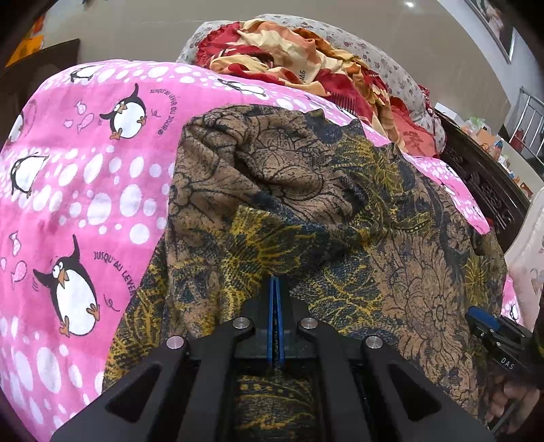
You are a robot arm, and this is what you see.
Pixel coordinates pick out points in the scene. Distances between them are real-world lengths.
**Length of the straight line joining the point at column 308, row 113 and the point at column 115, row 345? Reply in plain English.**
Around 22 cm.

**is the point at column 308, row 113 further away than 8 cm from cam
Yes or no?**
Yes.

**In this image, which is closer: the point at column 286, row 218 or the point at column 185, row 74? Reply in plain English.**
The point at column 286, row 218.

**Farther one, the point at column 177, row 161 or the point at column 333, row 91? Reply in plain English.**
That would be the point at column 333, row 91.

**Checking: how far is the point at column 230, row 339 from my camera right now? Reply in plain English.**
Maybe 7 cm.

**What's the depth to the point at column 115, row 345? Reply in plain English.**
Close to 7 cm.

